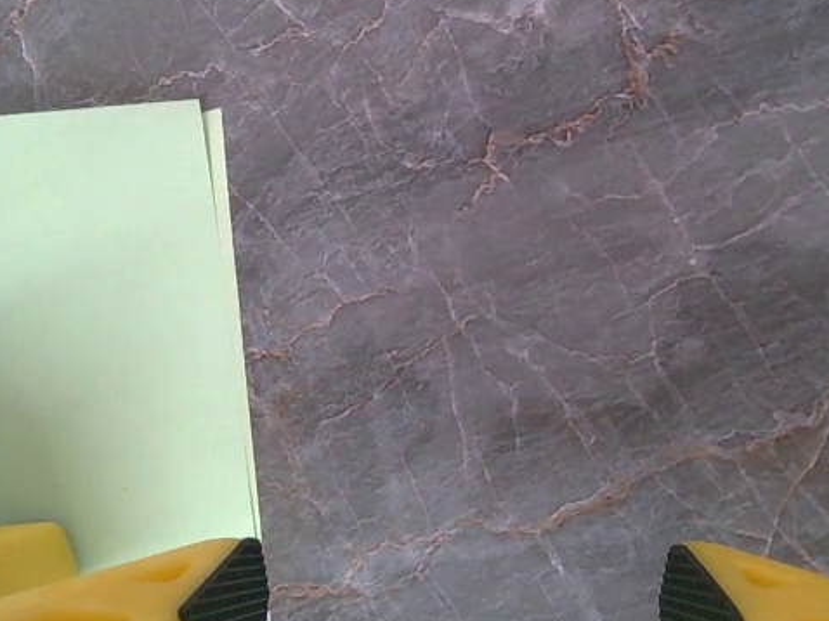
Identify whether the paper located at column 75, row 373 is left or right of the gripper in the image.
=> left
